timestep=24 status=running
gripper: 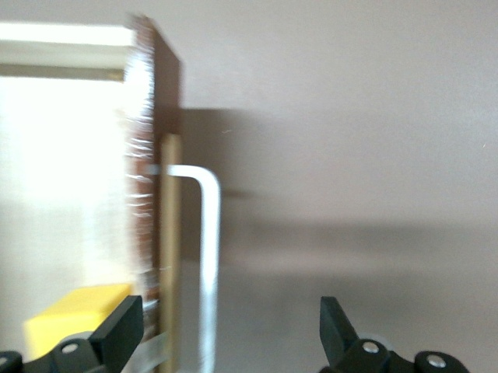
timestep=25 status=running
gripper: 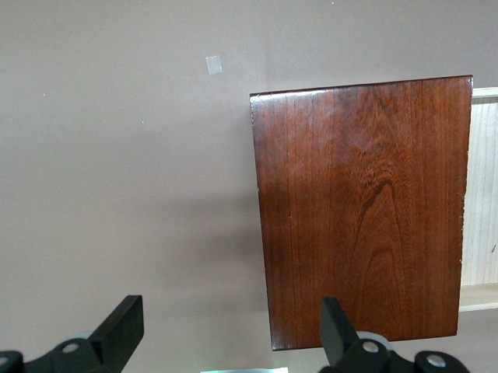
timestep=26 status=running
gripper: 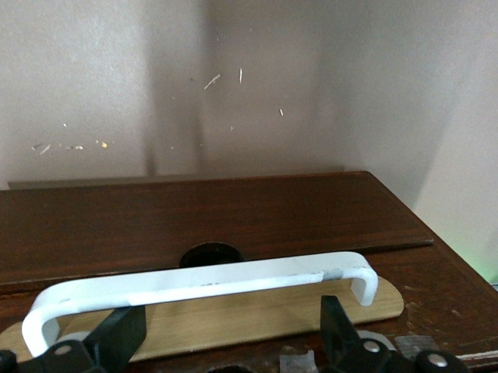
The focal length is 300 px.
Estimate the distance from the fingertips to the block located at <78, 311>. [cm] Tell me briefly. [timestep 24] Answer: Something like 11.5 cm.
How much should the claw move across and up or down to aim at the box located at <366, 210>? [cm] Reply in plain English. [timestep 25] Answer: Needs 15.3 cm right and 1.8 cm up to point at the box located at <366, 210>.
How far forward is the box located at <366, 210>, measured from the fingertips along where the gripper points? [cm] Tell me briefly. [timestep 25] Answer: The box located at <366, 210> is 21.2 cm ahead.
